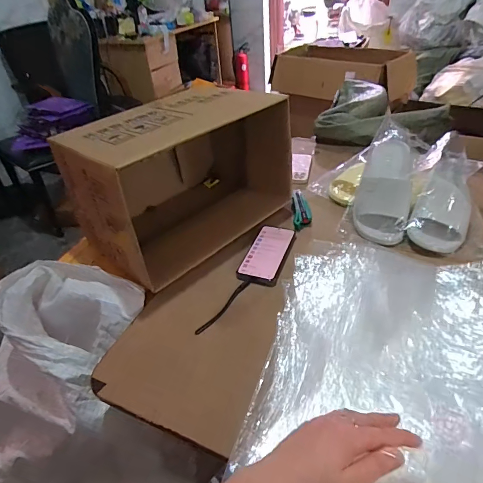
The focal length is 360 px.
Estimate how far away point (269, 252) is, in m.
0.71
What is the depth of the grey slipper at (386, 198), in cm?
77.9
